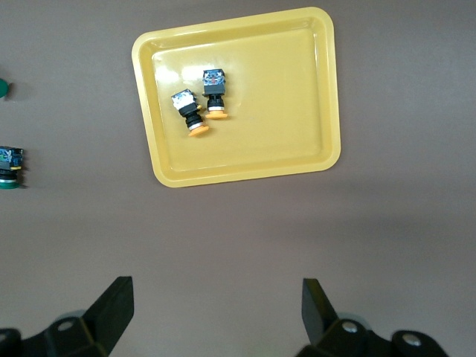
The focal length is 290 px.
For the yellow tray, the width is 333 millimeters.
